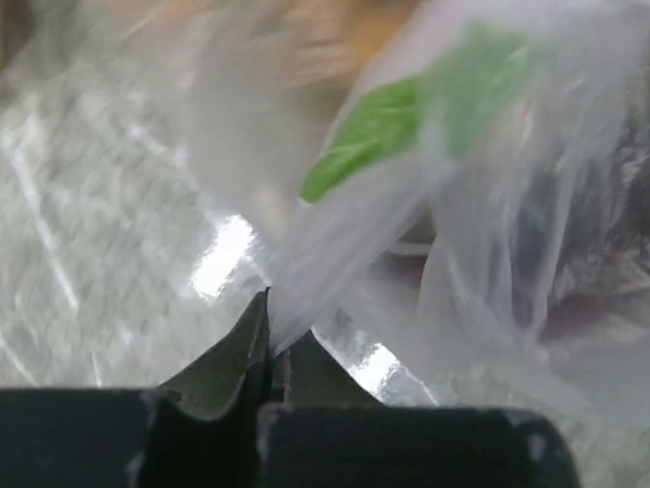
delta depth the point at column 159, row 311 vs the point at column 404, row 31? Answer in inches.
Answer:
1.5
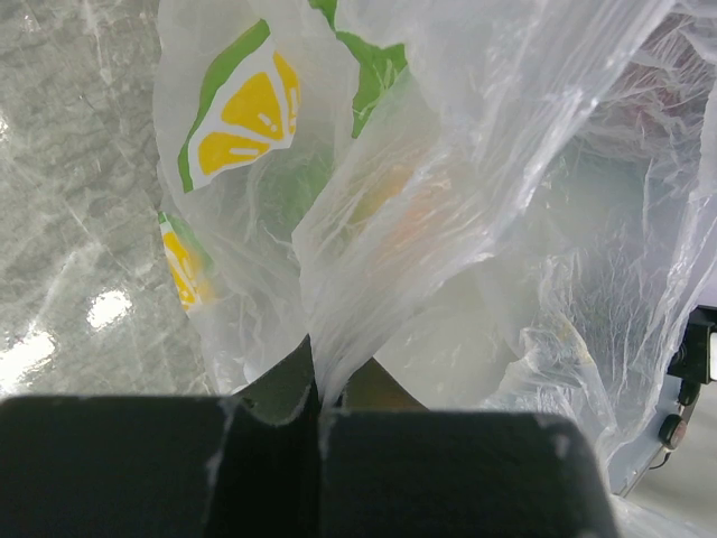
delta depth the point at column 152, row 317 vs the point at column 327, row 371? Answer in inches.
Answer:
6.9
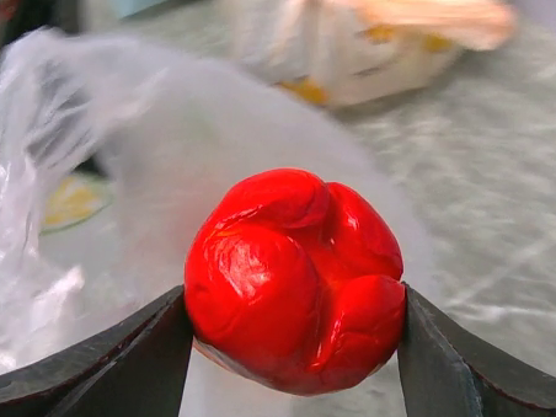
delta depth the point at column 456, row 70 vs the point at column 400, row 338? Answer in inches.
Answer:
15.3
